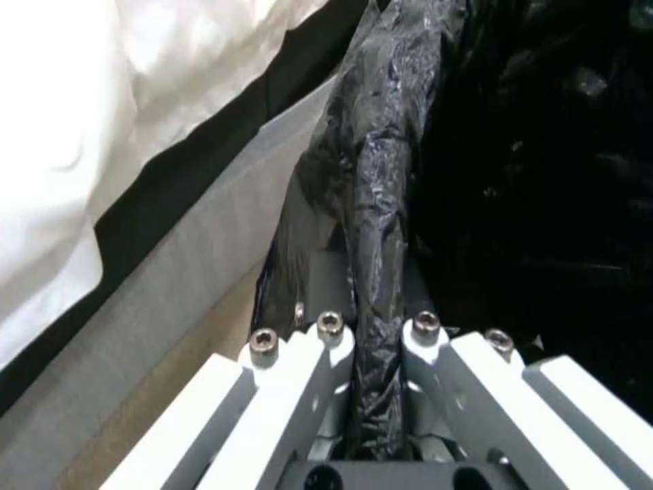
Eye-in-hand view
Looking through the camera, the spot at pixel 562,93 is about 0.170 m away.
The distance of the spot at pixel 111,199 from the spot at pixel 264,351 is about 0.223 m.
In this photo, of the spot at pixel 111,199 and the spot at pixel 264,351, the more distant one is the spot at pixel 111,199.
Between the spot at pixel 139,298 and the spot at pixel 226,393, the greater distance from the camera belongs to the spot at pixel 139,298.
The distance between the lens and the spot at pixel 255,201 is 0.515 m.
